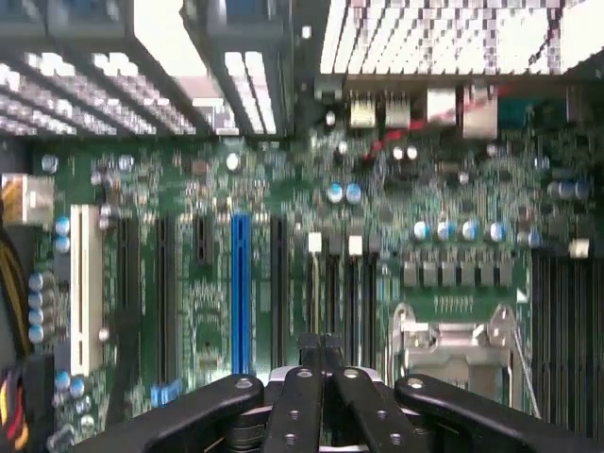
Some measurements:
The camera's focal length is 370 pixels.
### I'd like the distance from the camera to the point at (x=328, y=214).
approx. 20.3 cm

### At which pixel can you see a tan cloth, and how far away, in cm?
not found

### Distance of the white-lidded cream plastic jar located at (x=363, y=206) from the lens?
not in the image

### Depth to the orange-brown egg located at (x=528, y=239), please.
orange-brown egg not found

### Give the pixel coordinates of the silver processor socket.
(x=453, y=331)

### Please report the distance between the lens and the motherboard located at (x=453, y=189).
approx. 20.4 cm

### Determine the distance from the point at (x=581, y=151) to the point at (x=559, y=226).
approx. 4.5 cm

